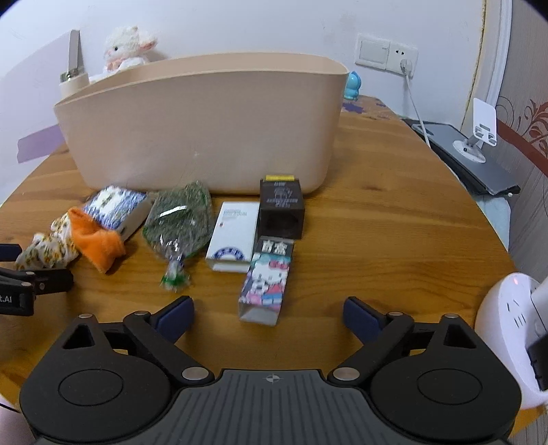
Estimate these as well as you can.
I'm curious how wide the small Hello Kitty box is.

It's about 0.9 in across.

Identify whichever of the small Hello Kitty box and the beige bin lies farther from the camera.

It's the beige bin.

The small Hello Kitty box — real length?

I'd say 2.2 in.

